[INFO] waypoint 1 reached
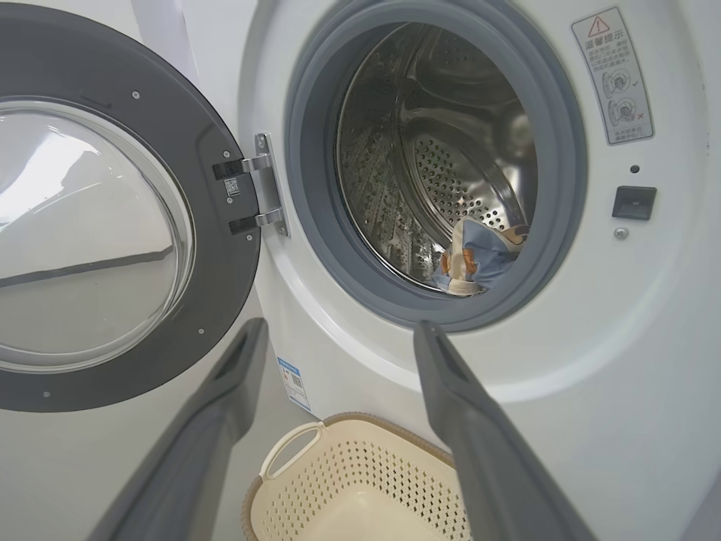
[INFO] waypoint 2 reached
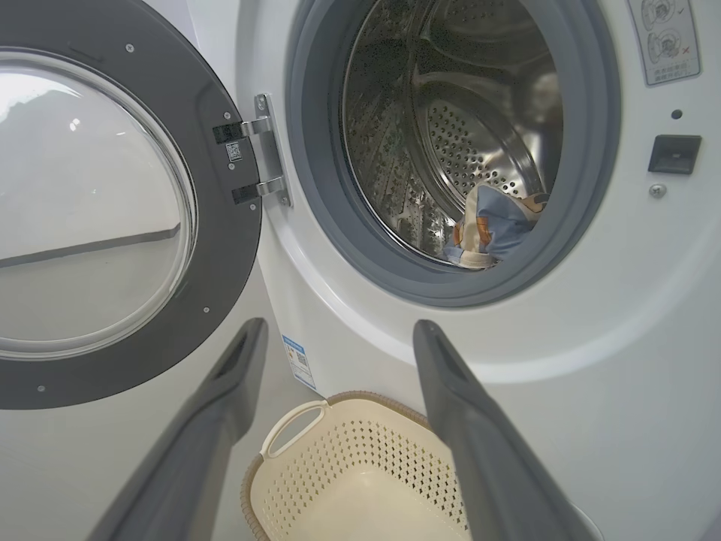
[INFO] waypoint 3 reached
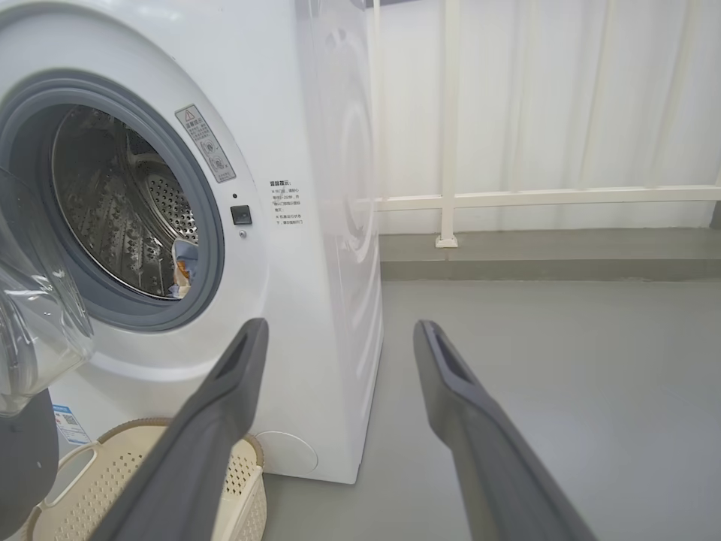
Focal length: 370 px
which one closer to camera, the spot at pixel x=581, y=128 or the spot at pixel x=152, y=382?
spot at pixel x=152, y=382
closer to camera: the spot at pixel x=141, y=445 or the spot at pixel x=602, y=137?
spot at pixel x=141, y=445
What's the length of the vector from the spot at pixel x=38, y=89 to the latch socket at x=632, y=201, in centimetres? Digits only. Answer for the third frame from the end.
53.1
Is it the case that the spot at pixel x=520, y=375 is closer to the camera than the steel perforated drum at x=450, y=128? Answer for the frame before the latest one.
Yes
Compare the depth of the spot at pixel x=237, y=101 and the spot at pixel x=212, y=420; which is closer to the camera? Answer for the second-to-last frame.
spot at pixel x=212, y=420
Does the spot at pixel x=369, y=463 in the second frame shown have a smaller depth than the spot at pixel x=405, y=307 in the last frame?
Yes
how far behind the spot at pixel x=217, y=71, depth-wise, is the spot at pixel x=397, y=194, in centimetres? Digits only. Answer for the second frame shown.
25.0
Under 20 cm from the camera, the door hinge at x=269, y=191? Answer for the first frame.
No
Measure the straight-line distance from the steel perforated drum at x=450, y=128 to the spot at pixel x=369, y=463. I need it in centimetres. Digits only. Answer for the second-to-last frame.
60.2
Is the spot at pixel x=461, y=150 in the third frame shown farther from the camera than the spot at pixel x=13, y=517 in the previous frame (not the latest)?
Yes
